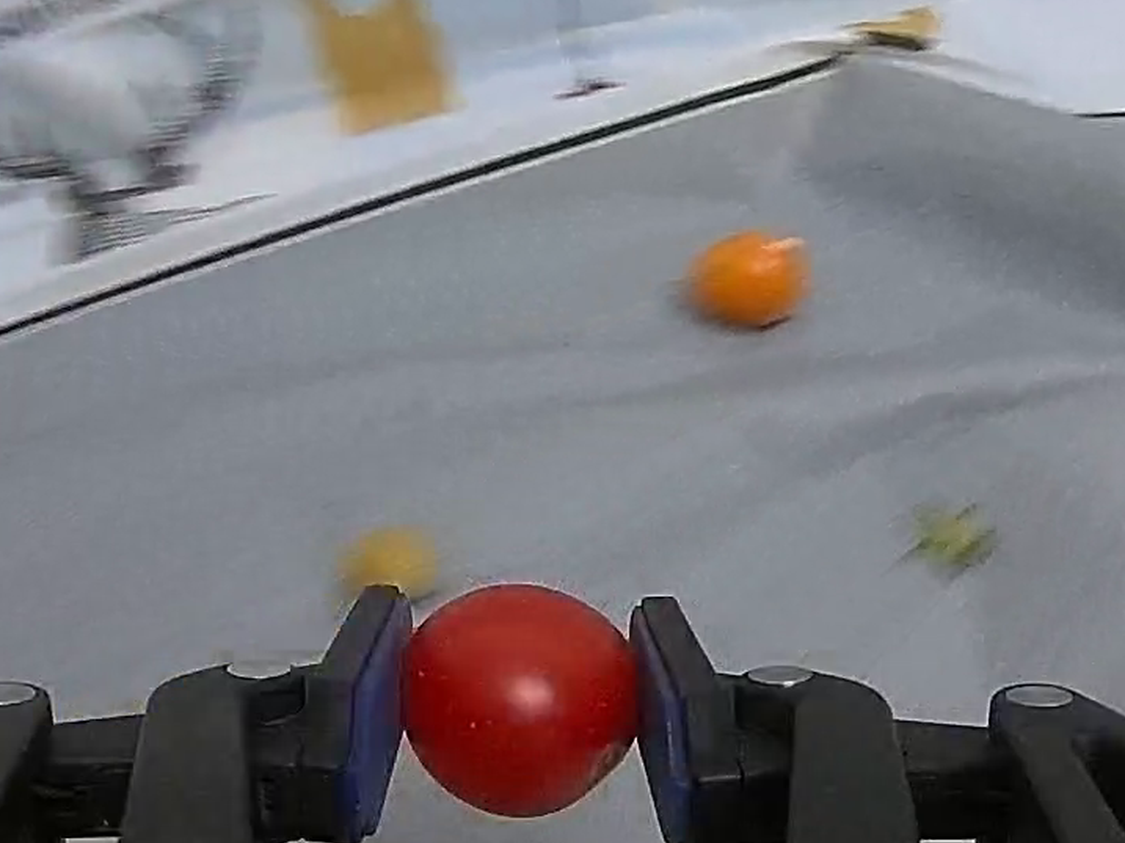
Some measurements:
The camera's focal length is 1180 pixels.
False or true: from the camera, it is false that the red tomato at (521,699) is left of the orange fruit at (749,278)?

false

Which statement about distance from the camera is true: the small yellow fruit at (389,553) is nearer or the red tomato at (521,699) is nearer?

the red tomato is nearer

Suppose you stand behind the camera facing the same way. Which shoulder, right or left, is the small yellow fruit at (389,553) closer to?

left

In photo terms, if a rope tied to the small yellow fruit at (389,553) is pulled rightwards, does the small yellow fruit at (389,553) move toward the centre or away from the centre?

toward the centre

